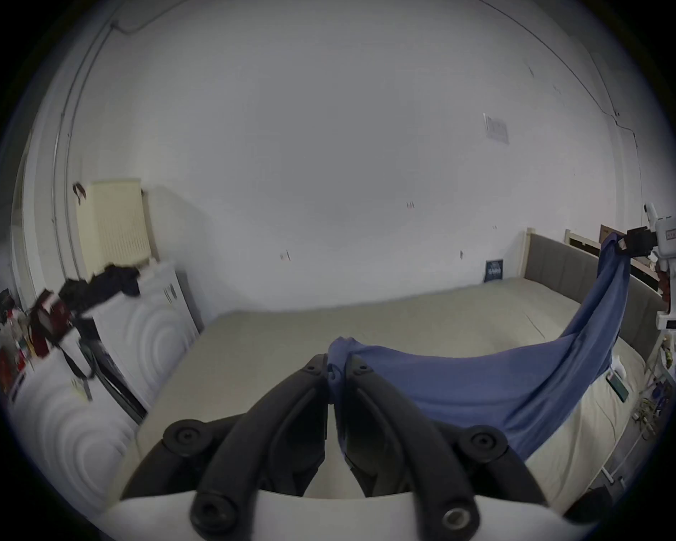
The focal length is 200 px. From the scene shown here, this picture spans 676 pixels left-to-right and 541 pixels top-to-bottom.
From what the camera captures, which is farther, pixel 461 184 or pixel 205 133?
pixel 461 184

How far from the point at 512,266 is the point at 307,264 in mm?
1390

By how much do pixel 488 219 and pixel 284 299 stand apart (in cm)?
128.6

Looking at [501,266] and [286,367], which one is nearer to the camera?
[286,367]

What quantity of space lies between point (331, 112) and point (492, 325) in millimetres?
1194

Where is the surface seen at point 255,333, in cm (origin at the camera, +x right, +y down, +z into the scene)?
(-36.2, 27.4, 81.2)

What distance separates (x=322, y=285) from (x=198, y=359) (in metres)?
0.685

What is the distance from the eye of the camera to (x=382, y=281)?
3.457 ft

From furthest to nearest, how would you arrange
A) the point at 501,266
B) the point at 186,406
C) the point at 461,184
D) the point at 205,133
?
the point at 501,266 > the point at 461,184 > the point at 205,133 > the point at 186,406

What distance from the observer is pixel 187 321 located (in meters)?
0.881

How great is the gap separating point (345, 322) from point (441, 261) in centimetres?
63.9

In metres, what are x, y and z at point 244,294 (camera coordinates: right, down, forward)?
(-0.514, 0.130, 1.033)

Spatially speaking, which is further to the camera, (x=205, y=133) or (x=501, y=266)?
(x=501, y=266)

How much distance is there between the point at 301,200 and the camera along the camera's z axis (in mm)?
896

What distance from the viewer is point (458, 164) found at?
0.869 meters

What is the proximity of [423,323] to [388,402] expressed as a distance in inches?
32.30

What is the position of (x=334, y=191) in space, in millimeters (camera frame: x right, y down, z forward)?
(-15, -364, 894)

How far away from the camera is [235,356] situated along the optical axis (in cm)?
66.7

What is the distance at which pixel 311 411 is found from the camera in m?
0.075

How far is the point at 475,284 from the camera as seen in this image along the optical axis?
3.655 ft

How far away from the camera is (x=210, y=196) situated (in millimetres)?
851

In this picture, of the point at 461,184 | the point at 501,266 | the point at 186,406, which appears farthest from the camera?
the point at 501,266

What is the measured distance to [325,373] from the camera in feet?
0.303
